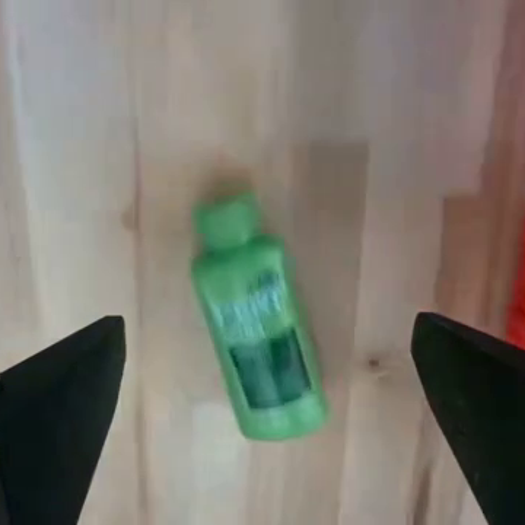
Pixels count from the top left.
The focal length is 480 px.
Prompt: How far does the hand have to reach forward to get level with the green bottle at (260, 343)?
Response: 58mm.

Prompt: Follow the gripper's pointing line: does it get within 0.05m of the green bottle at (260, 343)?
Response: Yes.

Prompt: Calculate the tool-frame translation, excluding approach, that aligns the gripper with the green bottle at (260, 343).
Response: 2mm to the left and 33mm down.

